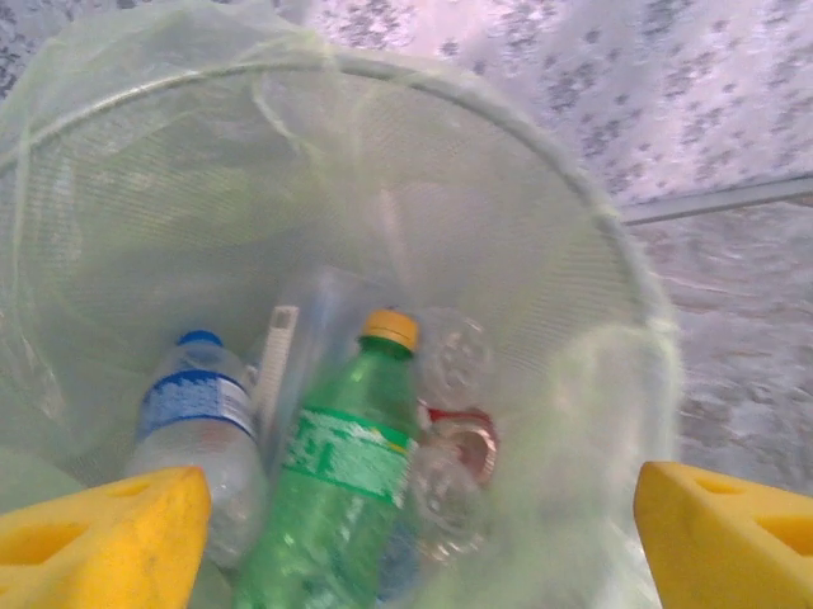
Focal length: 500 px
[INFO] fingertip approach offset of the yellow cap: 16.3 centimetres.
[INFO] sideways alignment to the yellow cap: 1.4 centimetres left.
